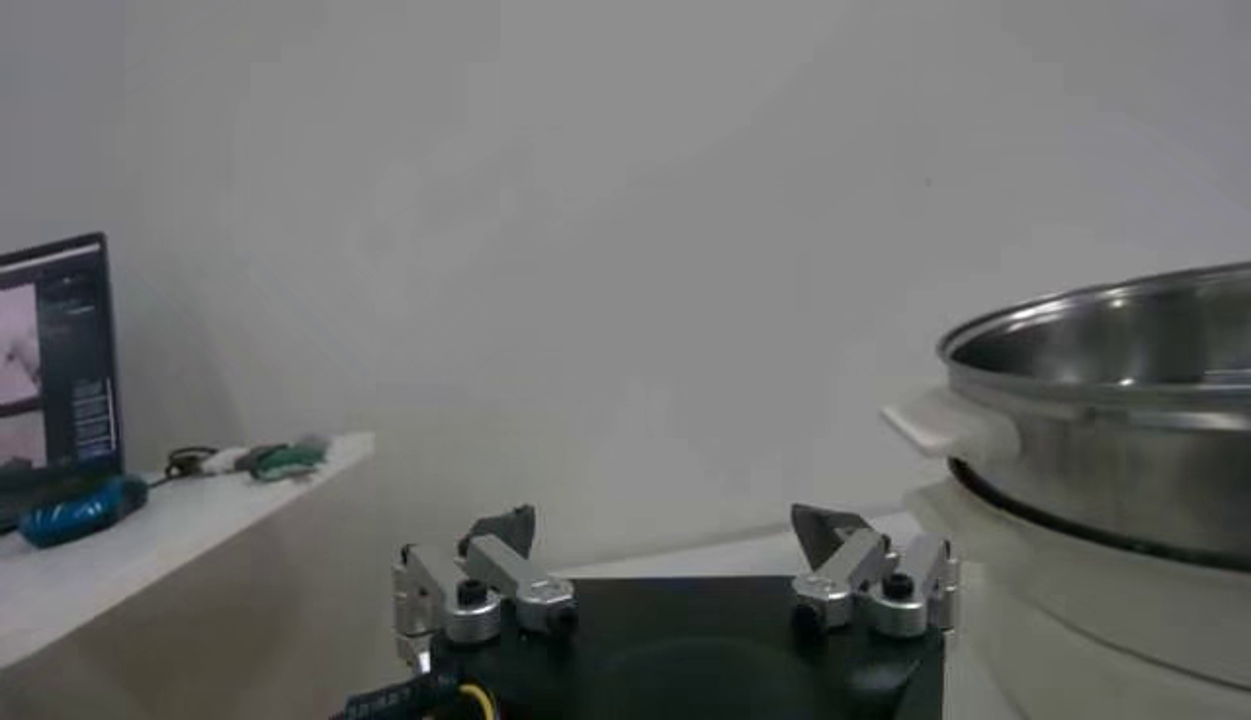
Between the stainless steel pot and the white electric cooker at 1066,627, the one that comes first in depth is the stainless steel pot.
